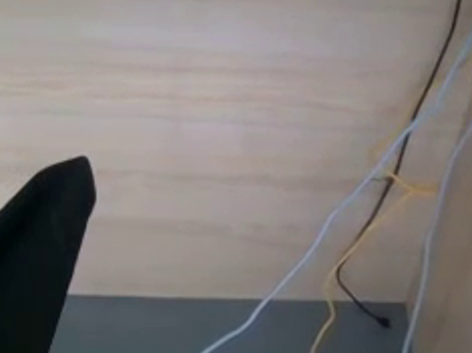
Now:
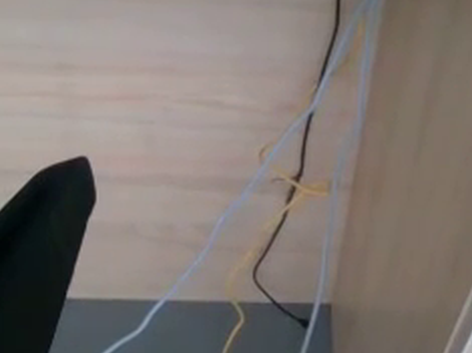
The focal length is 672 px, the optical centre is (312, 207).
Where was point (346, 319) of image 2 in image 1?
[434, 319]
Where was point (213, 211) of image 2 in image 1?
[305, 211]
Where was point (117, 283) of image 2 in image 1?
[199, 283]
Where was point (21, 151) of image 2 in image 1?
[124, 151]
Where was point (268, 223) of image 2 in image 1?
[357, 223]
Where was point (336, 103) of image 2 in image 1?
[442, 104]
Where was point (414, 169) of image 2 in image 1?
out of view
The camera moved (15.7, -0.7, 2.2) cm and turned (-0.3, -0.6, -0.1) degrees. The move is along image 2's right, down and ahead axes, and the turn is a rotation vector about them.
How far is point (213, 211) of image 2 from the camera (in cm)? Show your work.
Match in image 1: (305, 211)
Lens distortion: small
Without the rotation = (305, 211) rotated by (0.3, 0.6, 0.1) degrees = (312, 207)
Disparity in x = 312 − 213 = 99 px
Pixels from centre = 312 − 312 = 0 px
Depth = (focal length × move right − pixels from centre × move ahead) ÷ disparity = (672 × 15.7 − 0 × 2.2) ÷ 99 = (10550.4 − 0) ÷ 99 = 10550.4 ÷ 99 = 106.6 cm
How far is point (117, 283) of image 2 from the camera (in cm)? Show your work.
Match in image 1: (199, 283)
Lens distortion: small
Without the rotation = (199, 283) rotated by (0.3, 0.6, 0.1) degrees = (206, 279)
Disparity in x = 206 − 117 = 89 px
Pixels from centre = 206 − 312 = -106 px
Depth = (focal length × move right − pixels from centre × move ahead) ÷ disparity = (672 × 15.7 − (-106) × 2.2) ÷ 89 = (10550.4 − (-233.2)) ÷ 89 = 10783.6 ÷ 89 = 121.2 cm
